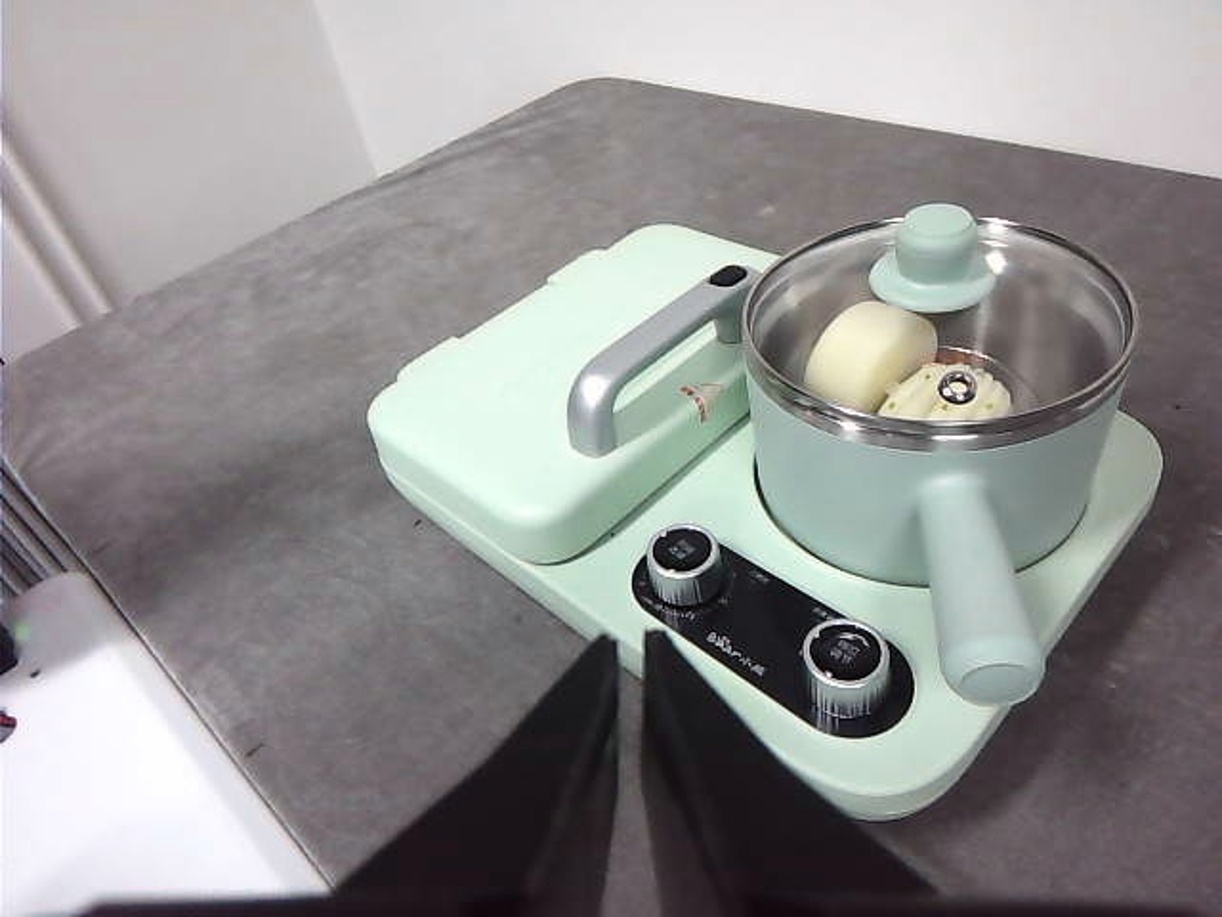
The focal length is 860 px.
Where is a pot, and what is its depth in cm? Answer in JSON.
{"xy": [940, 505], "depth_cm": 32.3}
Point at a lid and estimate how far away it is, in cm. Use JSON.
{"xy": [930, 329], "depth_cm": 39.4}
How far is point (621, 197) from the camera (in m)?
0.819
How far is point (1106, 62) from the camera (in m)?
0.689
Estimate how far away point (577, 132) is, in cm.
95.4
